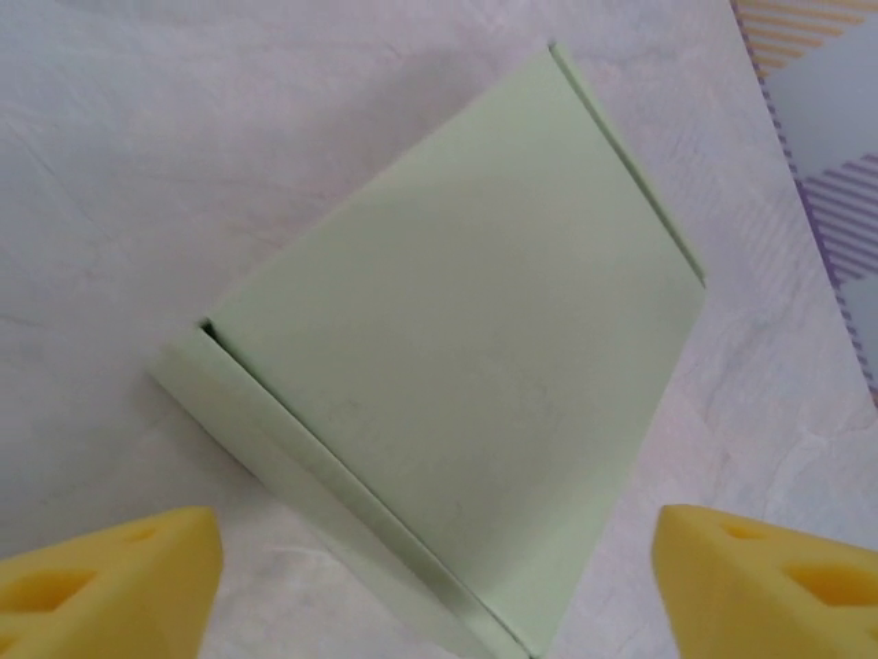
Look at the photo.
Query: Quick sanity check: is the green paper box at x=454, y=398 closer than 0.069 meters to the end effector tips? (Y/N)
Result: Y
